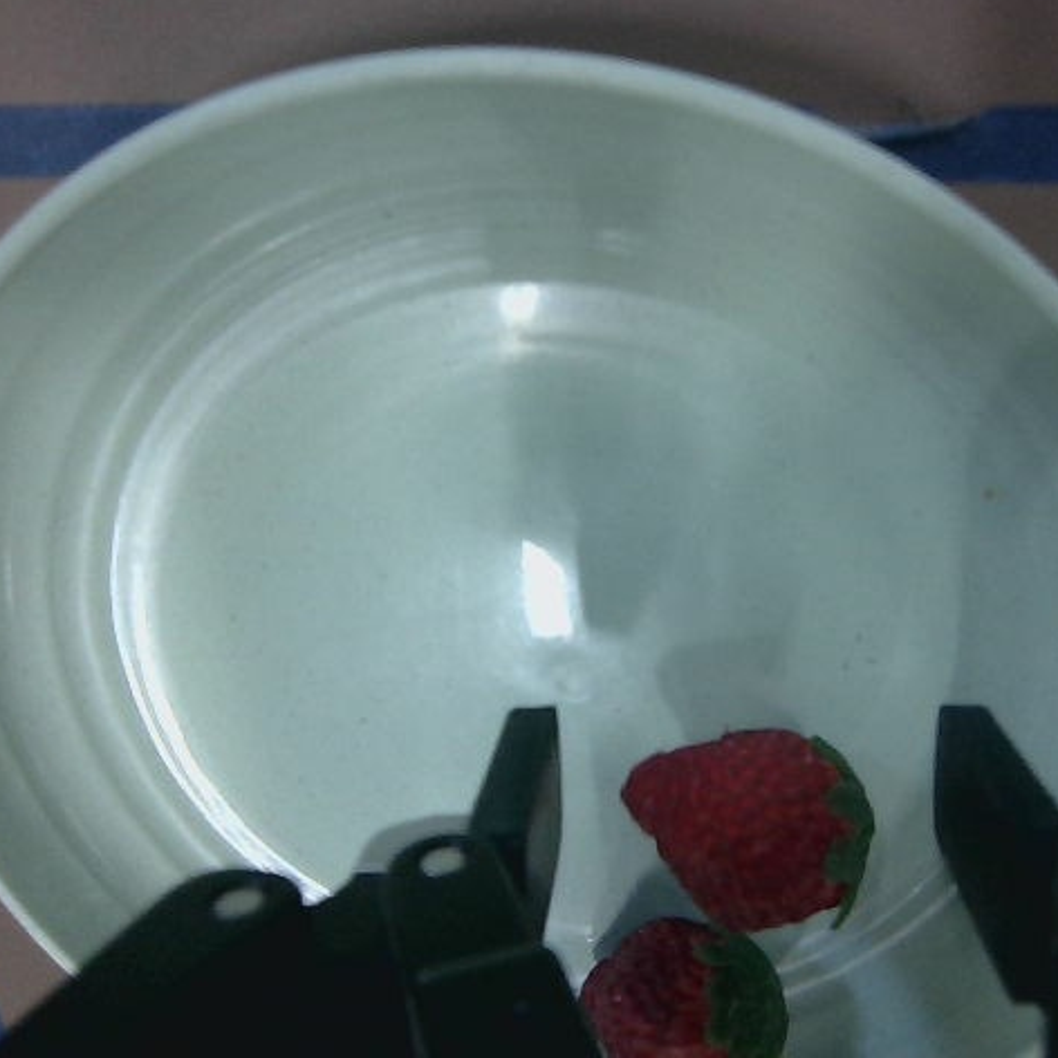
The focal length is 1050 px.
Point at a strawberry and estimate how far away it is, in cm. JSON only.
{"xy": [758, 821], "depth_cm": 16.6}
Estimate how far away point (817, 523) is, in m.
0.159
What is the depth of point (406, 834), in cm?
19.2
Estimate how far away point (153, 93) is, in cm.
14.4
